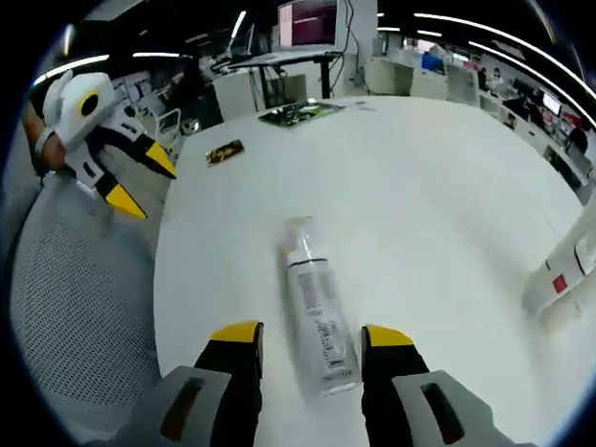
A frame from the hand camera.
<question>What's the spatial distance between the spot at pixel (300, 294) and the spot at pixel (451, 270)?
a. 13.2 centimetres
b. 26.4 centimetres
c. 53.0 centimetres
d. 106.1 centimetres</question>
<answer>a.</answer>
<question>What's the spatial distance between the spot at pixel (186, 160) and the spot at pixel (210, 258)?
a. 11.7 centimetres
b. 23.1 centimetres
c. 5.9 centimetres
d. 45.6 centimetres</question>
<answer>b.</answer>
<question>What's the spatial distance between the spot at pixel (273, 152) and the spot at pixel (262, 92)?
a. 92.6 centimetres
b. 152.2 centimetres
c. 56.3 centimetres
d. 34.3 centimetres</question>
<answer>b.</answer>
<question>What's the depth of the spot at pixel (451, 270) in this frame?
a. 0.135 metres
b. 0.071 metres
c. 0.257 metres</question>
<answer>a.</answer>
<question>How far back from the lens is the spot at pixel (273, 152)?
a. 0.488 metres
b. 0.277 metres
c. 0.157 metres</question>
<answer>b.</answer>
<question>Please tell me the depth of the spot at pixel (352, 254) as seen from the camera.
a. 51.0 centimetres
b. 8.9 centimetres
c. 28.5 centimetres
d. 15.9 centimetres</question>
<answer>d.</answer>
